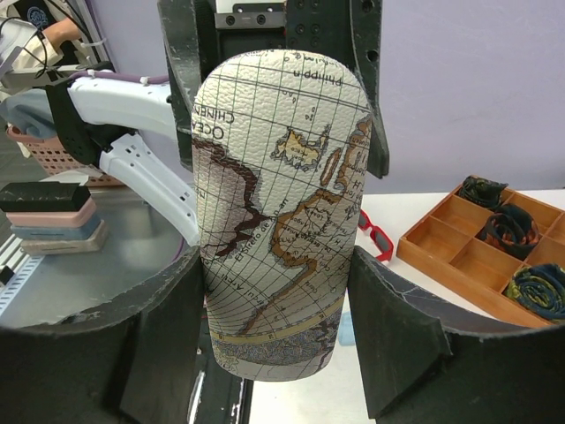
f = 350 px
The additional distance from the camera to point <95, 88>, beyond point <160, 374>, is 332 mm.
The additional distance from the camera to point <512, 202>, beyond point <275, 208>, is 545 mm.
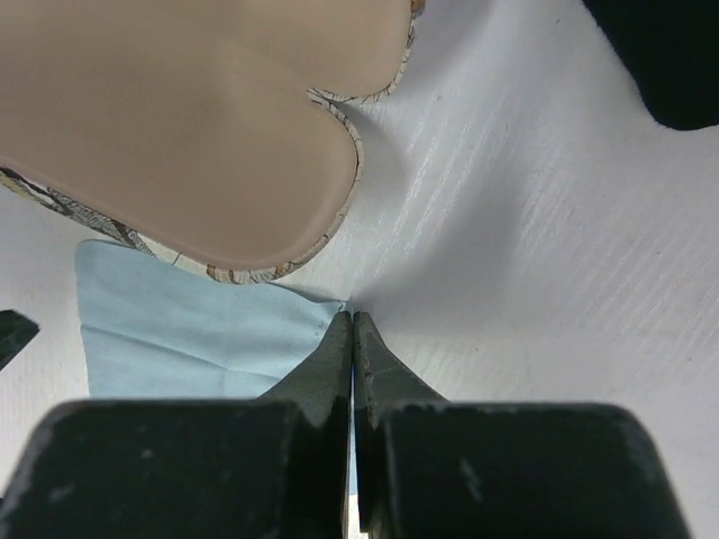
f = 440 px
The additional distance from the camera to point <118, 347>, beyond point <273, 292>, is 26 mm.
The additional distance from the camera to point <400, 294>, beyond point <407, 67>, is 25 mm.
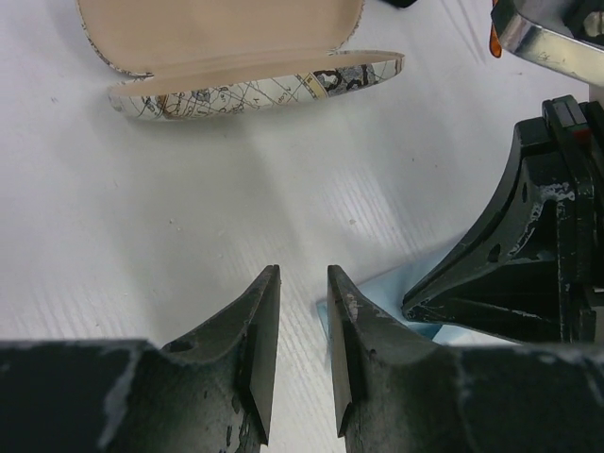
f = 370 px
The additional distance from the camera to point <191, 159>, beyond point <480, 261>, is 35 mm.
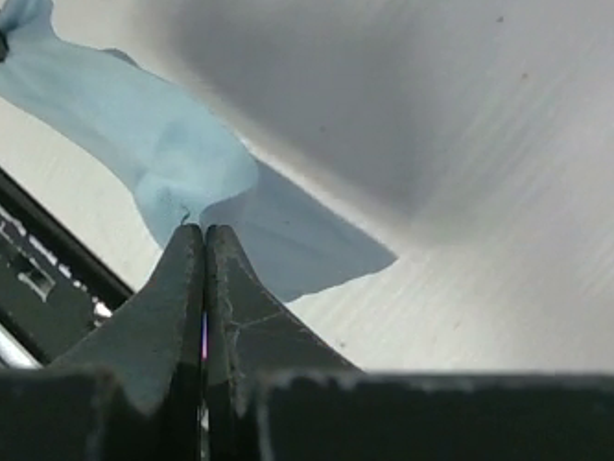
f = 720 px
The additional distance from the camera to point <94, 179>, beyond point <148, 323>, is 212 mm.
